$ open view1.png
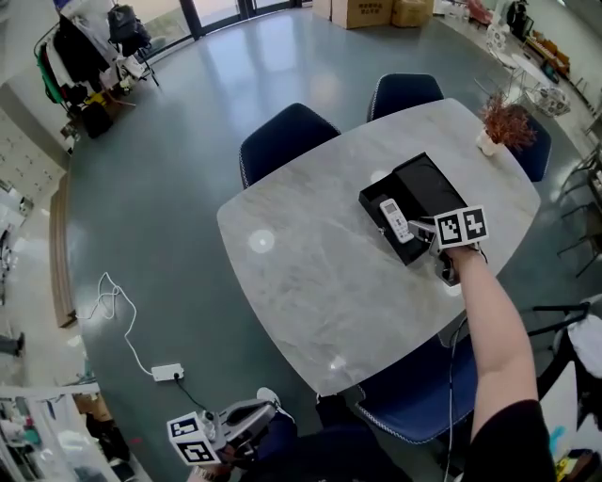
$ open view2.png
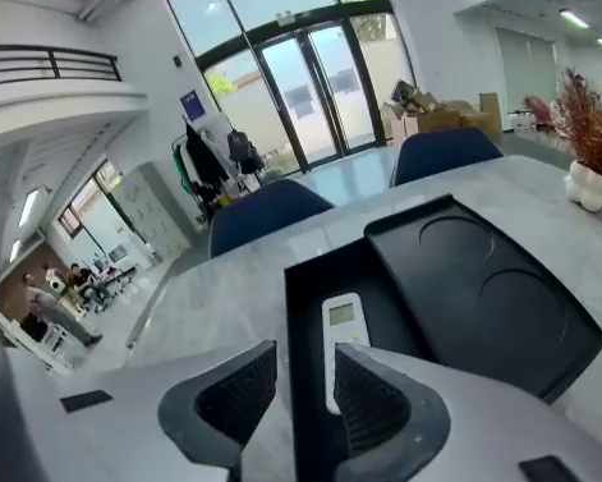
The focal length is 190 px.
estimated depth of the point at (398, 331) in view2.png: 0.18 m.
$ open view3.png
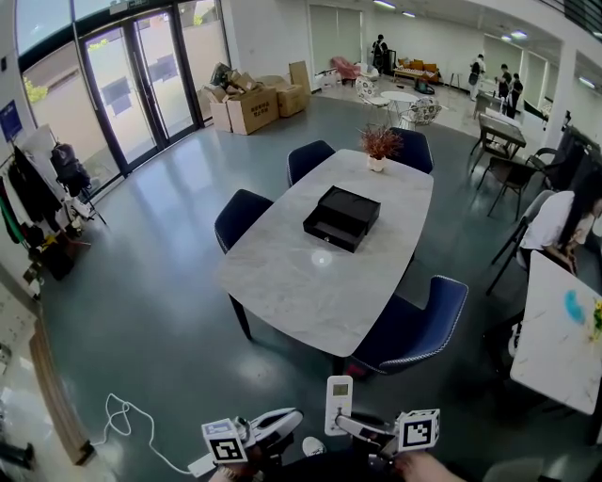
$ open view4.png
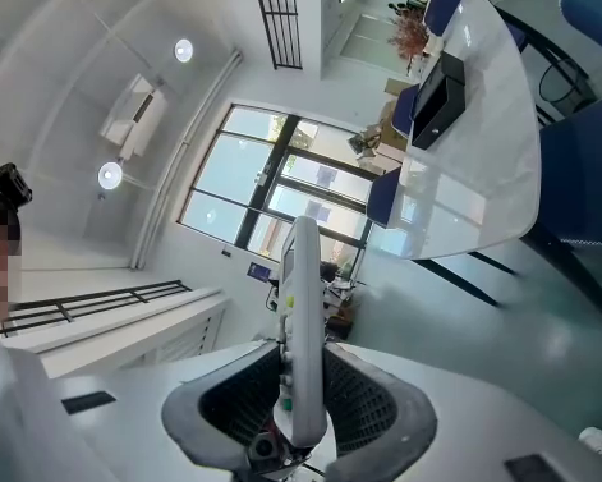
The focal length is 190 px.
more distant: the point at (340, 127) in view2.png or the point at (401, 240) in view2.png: The point at (340, 127) in view2.png.
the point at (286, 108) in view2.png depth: 2.99 m.
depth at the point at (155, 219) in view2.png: 3.34 m.
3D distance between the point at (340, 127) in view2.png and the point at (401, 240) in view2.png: 3.63 m.
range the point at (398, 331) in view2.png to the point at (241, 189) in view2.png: 3.29 m.
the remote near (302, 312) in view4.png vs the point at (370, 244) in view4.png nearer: The remote near (302, 312) in view4.png.
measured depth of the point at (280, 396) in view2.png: 0.17 m.
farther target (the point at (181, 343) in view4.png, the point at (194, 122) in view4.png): The point at (194, 122) in view4.png.
